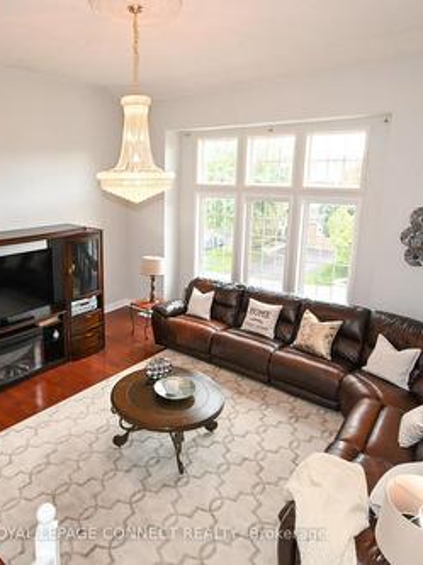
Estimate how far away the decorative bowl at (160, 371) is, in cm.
382.7
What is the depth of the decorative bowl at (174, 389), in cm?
357.4
